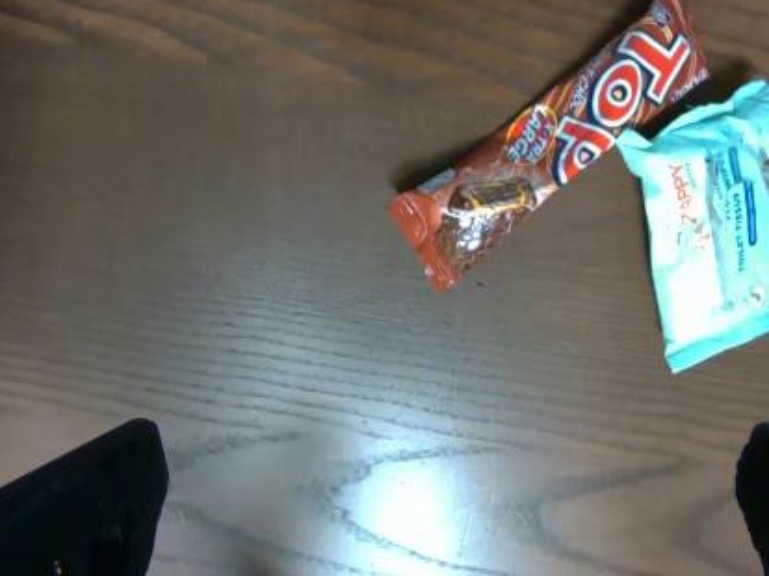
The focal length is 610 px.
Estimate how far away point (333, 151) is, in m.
0.296
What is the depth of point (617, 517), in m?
0.340
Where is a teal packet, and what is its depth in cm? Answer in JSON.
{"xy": [710, 168], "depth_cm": 27.9}
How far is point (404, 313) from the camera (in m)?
0.311
